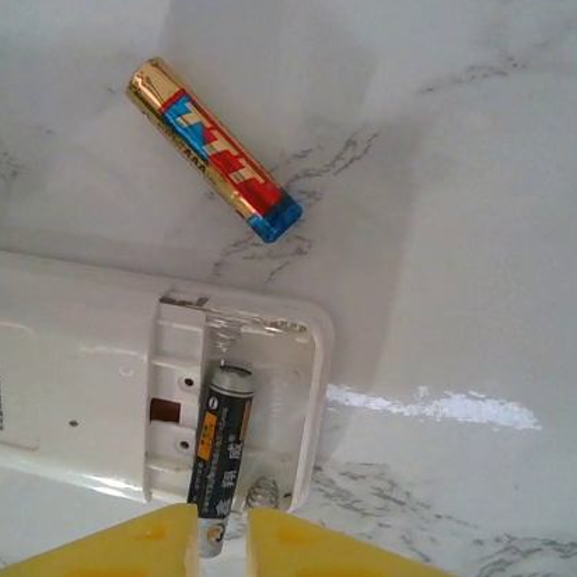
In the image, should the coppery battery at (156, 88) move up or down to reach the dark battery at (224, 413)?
down

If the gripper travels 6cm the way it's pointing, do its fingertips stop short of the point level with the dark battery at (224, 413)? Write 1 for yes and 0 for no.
0

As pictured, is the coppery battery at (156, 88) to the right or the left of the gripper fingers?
left

